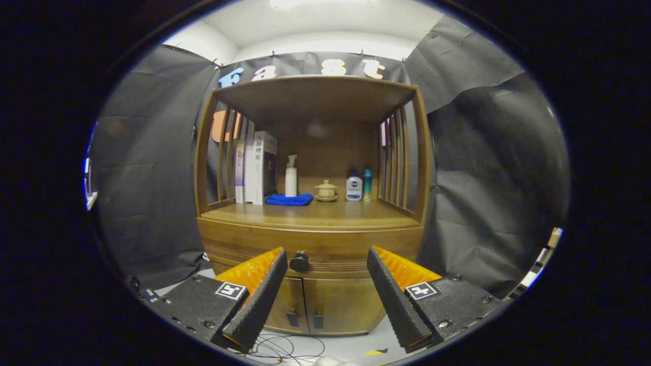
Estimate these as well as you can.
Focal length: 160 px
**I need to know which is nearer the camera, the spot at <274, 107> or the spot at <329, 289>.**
the spot at <329, 289>

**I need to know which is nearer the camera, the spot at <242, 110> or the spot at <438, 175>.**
the spot at <242, 110>

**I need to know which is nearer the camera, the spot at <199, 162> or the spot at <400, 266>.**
the spot at <400, 266>

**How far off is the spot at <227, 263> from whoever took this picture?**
~31.0 centimetres

